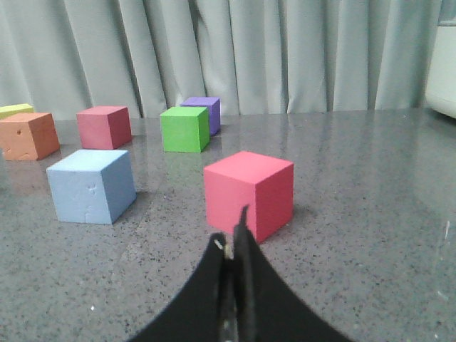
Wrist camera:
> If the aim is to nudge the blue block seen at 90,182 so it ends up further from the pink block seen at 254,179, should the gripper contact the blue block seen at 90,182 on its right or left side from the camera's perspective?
right
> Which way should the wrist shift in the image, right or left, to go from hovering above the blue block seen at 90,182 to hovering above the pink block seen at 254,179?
right
